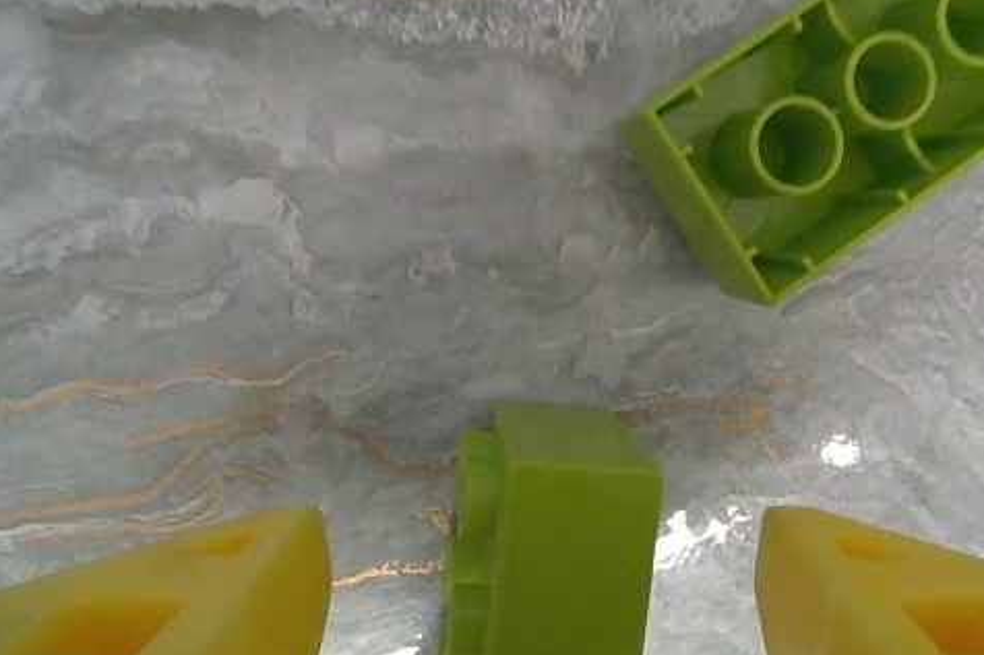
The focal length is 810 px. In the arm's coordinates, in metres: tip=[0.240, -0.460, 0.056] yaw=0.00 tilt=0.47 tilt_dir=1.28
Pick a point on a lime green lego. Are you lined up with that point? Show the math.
Lime green lego: at (546, 567)
Where the gripper would land: (537, 539)
Offset right in the picture ≈ 0.001 m
Offset up in the picture ≈ -0.003 m
Picture right, in the arm's axes = (cos(yaw), sin(yaw)) = (cos(0.00), sin(0.00)) = (1.000, 0.000)
Picture up, in the arm's axes = (-sin(yaw), cos(yaw)) = (0.000, 1.000)
Move = offset right × picture right + offset up × picture up = 0.001 × (1.000, 0.000) + (-0.003) × (0.000, 1.000) = (0.001, -0.003) m
Target = tip + move = (0.240, -0.460) + (0.001, -0.003) = (0.241, -0.463) m
Distance to move = √(0.001² + (-0.003)²) = 0.003 m
Lined up (within 0.02 m)? 0.003 < 0.02, so yes
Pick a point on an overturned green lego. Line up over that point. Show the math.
Overturned green lego: at (883, 83)
Where the gripper would land: (537, 539)
Offset right in the picture ≈ 0.053 m
Offset up in the picture ≈ 0.059 m
Picture right, in the arm's axes = (cos(yaw), sin(yaw)) = (cos(0.00), sin(0.00)) = (1.000, 0.000)
Picture up, in the arm's axes = (-sin(yaw), cos(yaw)) = (0.000, 1.000)
Move = offset right × picture right + offset up × picture up = 0.053 × (1.000, 0.000) + 0.059 × (0.000, 1.000) = (0.053, 0.059) m
Target = tip + move = (0.240, -0.460) + (0.053, 0.059) = (0.293, -0.401) m
Distance to move = √(0.053² + 0.059²) = 0.079 m
Lined up already (within 0.02 m)? 0.079 ≥ 0.02, so no
